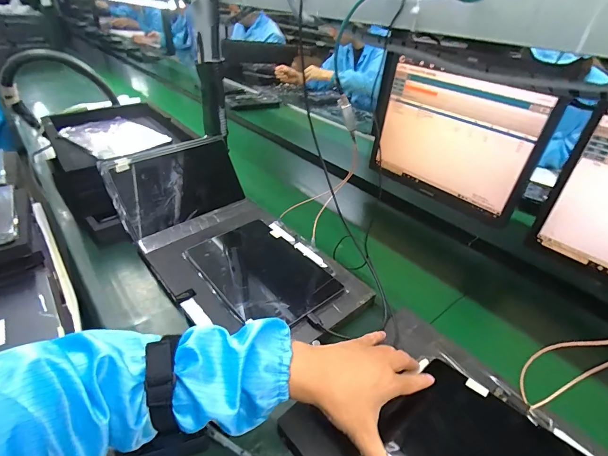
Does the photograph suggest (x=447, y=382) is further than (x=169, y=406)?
Yes

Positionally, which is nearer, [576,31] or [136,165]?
[576,31]

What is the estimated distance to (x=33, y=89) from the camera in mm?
1468

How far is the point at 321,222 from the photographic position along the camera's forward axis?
2.441 ft

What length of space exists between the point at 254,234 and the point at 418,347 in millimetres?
349

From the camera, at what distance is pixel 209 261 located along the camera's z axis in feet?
1.92

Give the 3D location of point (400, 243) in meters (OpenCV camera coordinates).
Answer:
(0.236, 0.038, 0.824)

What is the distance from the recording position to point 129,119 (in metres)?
0.89

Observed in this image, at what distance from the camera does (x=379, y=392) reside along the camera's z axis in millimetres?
344

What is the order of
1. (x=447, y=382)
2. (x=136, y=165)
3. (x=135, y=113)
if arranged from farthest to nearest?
1. (x=135, y=113)
2. (x=136, y=165)
3. (x=447, y=382)

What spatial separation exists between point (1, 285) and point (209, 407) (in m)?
0.52

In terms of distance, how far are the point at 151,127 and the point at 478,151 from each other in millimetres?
787

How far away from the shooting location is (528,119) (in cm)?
60.3

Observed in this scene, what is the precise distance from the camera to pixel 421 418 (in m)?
0.40

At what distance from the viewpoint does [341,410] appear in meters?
0.33

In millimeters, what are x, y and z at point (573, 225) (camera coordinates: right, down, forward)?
(483, -4, 601)

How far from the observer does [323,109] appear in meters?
1.51

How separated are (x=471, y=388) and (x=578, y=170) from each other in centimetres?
40.9

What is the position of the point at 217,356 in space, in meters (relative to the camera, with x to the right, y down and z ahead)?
(-0.084, 0.125, 0.326)

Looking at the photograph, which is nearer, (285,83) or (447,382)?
(447,382)

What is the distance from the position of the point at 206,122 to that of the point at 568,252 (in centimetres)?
85.3

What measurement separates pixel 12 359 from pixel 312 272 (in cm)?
40.1

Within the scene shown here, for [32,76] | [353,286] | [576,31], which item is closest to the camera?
[576,31]
